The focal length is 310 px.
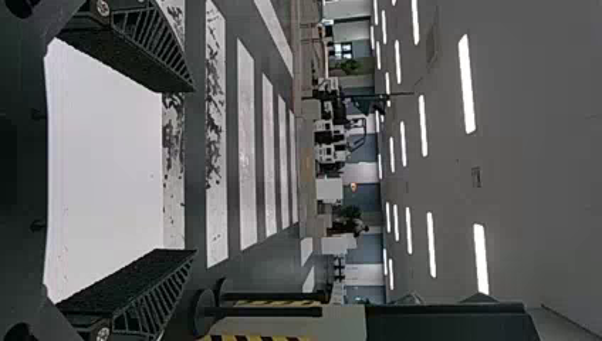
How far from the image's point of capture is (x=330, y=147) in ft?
30.655

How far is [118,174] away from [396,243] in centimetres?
1085.9

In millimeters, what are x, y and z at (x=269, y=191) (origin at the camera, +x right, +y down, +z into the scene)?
(-510, 304, 4284)

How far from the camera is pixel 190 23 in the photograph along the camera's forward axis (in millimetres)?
2307

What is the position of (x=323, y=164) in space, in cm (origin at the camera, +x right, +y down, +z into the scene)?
(55.4, -16.4, 1001.1)

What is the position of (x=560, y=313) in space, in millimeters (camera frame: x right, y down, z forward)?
(1992, 1130, 2400)

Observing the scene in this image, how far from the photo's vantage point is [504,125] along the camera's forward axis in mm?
3114

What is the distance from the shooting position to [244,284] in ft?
10.452

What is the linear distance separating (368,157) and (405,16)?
724.3cm

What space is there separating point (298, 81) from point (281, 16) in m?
1.423

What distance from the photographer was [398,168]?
9589mm

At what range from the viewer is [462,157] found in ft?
14.120

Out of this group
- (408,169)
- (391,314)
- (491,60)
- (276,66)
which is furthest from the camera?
(408,169)

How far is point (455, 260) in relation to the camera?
4799 millimetres

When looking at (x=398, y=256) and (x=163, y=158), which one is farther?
(x=398, y=256)

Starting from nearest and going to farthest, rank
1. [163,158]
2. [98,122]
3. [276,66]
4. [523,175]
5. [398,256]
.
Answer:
1. [98,122]
2. [163,158]
3. [523,175]
4. [276,66]
5. [398,256]

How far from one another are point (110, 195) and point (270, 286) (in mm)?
3938

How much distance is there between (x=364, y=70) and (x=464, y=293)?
1134.4cm

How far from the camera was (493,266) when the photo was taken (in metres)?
3.477

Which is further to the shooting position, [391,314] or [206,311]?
[206,311]

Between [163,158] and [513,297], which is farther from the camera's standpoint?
[513,297]

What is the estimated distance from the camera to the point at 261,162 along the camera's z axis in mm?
4029

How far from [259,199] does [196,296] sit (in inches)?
67.34
